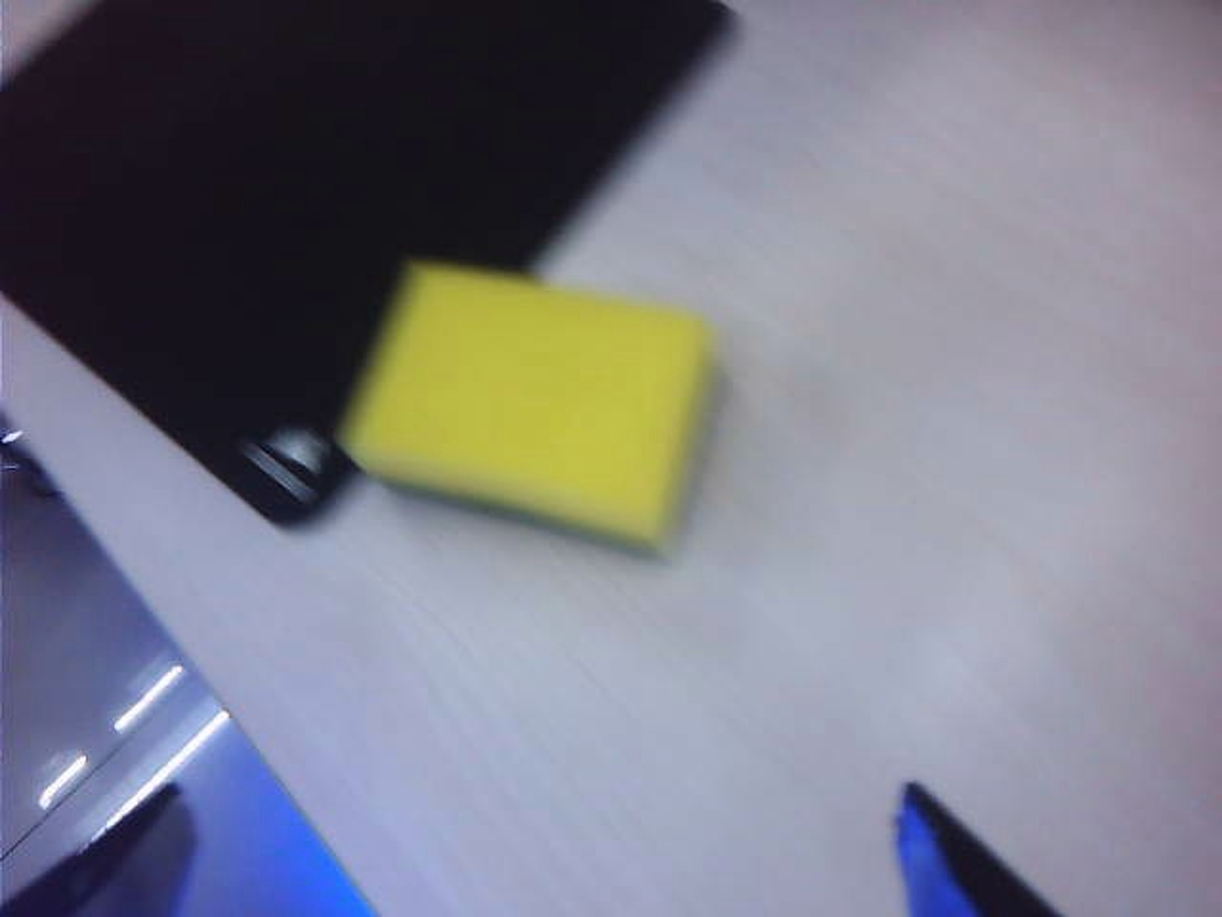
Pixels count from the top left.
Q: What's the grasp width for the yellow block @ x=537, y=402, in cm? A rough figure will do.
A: ~7 cm
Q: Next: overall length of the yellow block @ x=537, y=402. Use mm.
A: ~107 mm
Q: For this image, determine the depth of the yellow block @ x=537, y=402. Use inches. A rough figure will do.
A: ~10 in
